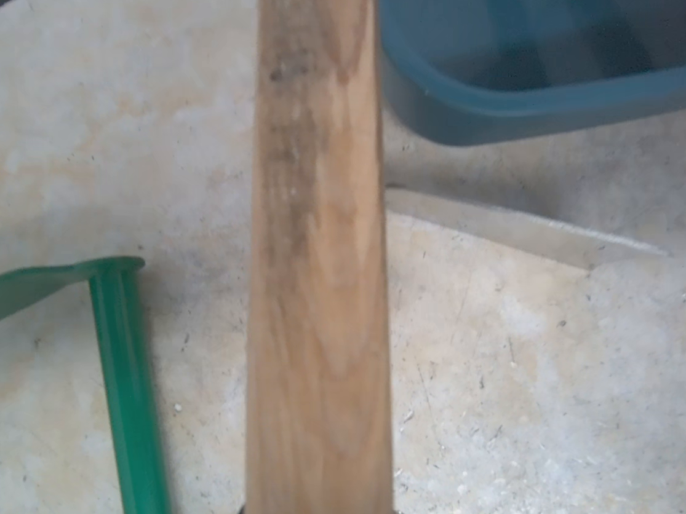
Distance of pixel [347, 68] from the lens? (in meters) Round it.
0.07
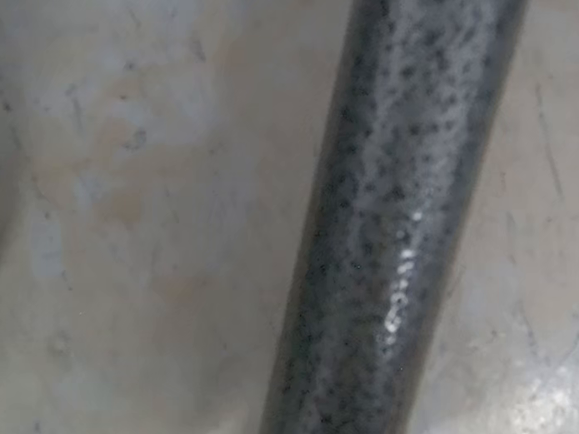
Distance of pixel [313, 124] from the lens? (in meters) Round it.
0.11
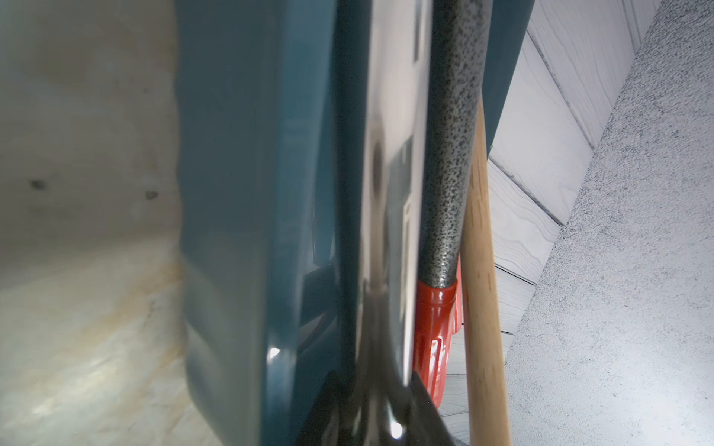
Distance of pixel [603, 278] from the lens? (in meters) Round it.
0.45
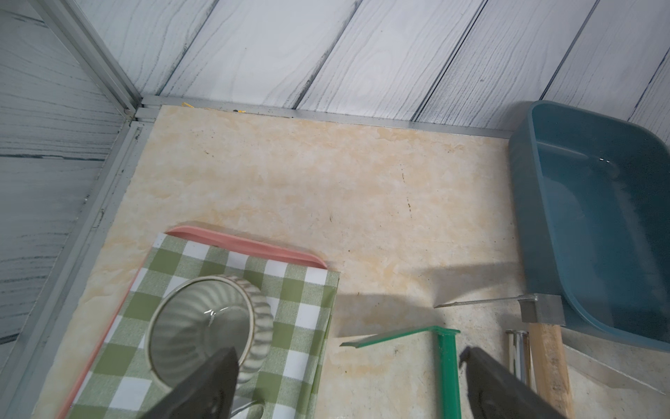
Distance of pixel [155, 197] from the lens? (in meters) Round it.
0.32
